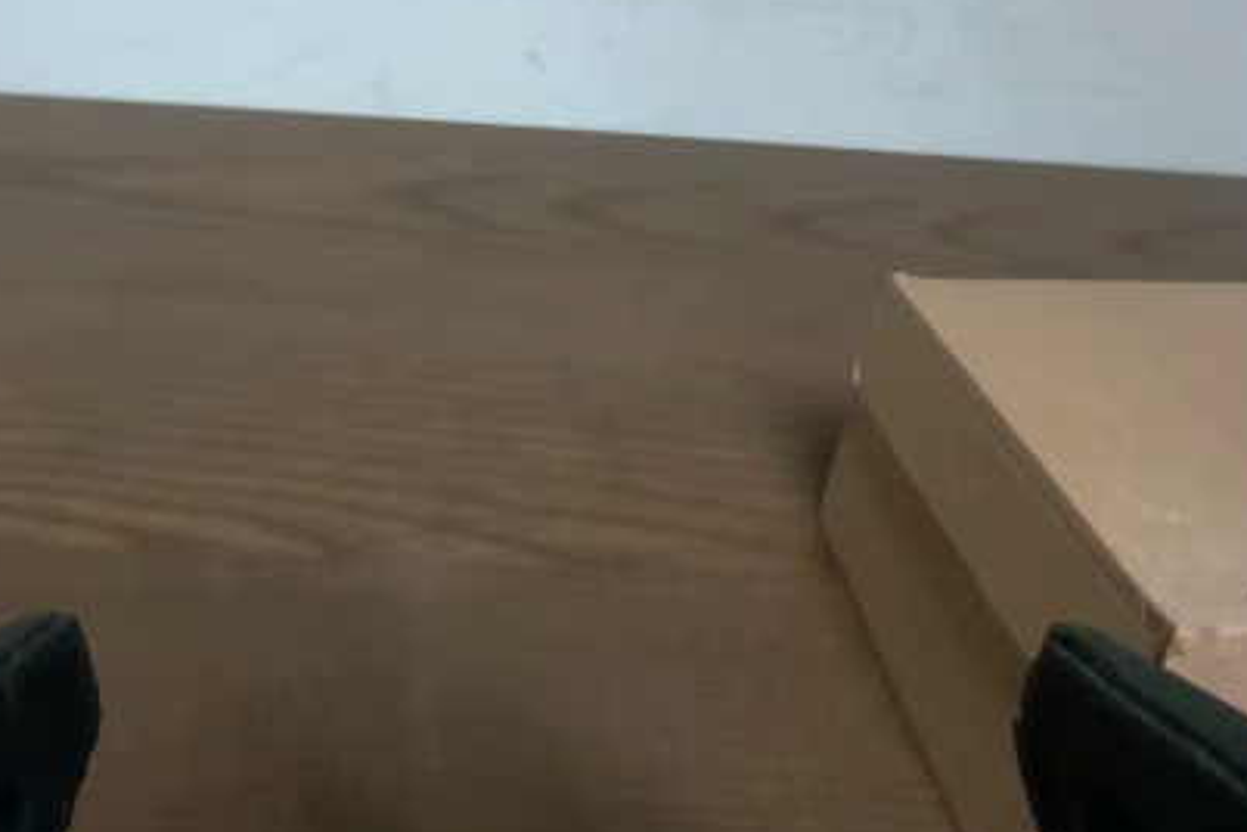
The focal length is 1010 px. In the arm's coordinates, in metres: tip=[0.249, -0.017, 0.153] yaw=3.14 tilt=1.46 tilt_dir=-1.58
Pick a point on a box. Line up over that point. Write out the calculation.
Box: at (1211, 470)
Going straight down, the gripper lands: below the picture
Offset right in the picture ≈ 0.154 m
Offset up in the picture ≈ 0.111 m
Picture right, in the arm's axes = (cos(yaw), sin(yaw)) = (cos(3.14), sin(3.14)) = (-1.000, 0.002)
Picture up, in the arm's axes = (-sin(yaw), cos(yaw)) = (-0.002, -1.000)
Move = offset right × picture right + offset up × picture up = 0.154 × (-1.000, 0.002) + 0.111 × (-0.002, -1.000) = (-0.154, -0.111) m
Goal = tip + move = (0.249, -0.017) + (-0.154, -0.111) = (0.095, -0.128) m
Distance to move = √((-0.154)² + (-0.111)²) = 0.190 m
Lined up already (within 0.02 m)? 0.190 ≥ 0.02, so no
